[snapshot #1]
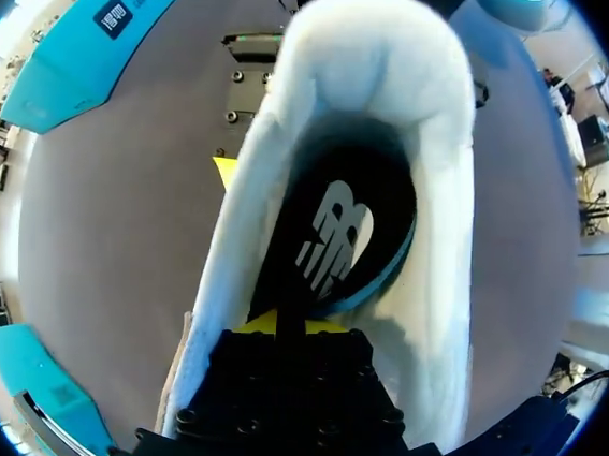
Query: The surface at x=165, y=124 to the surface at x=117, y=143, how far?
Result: Around 6.7 centimeters, point to point.
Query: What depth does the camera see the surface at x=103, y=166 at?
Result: Roughly 15.7 centimeters from the viewpoint.
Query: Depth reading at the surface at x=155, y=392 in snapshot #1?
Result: The camera is 13.7 centimeters from the surface at x=155, y=392 in snapshot #1.
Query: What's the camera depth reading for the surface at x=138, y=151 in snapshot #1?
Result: Roughly 15.6 centimeters from the viewpoint.
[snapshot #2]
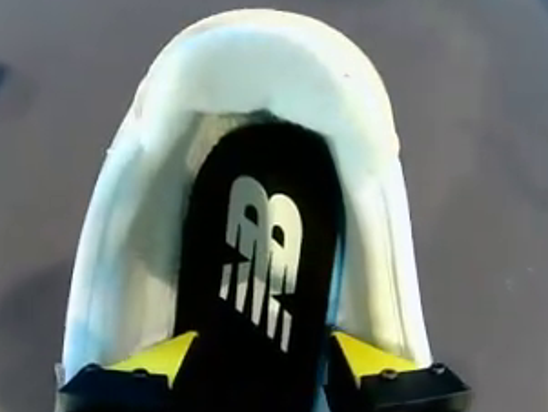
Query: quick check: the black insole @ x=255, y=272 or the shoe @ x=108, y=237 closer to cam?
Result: It's the shoe.
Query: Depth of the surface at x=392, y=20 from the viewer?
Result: I'd say 20.1 centimeters.
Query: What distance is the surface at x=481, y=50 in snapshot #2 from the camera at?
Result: I'd say 21.0 centimeters.
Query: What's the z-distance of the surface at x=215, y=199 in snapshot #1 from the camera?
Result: Roughly 14.8 centimeters from the viewpoint.
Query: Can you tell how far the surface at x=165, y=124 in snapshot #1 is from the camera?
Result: About 15.6 centimeters from the camera.
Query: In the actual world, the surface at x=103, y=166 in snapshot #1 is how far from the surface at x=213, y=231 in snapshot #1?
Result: approx 15.6 centimeters
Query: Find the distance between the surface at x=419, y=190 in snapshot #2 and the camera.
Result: 19.1 centimeters or so.
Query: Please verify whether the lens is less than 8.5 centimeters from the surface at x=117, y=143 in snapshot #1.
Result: no
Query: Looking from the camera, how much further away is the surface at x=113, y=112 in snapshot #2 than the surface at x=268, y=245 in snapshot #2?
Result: About 5.3 centimeters further away.
